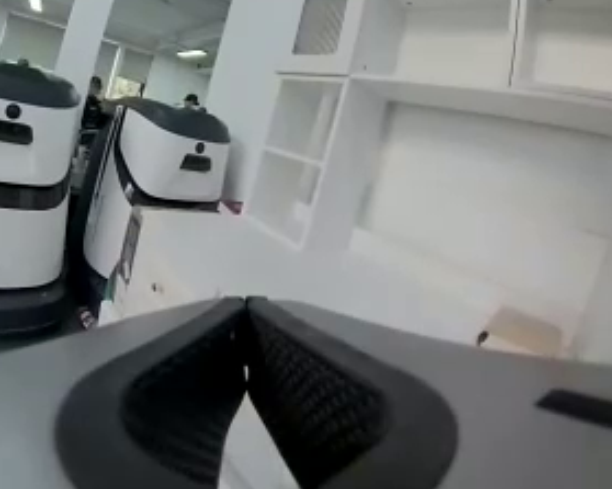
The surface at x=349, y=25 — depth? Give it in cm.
Close to 78.5 centimeters.

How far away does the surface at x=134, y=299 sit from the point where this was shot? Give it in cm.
Maybe 89.1 centimeters.

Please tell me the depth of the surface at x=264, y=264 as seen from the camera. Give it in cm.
Around 80.8 centimeters.

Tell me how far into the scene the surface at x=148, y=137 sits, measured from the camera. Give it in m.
Roughly 1.220 meters from the viewpoint.

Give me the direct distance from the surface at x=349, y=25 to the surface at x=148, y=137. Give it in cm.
92.4 centimeters

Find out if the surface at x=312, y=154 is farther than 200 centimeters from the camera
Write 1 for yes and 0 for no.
0

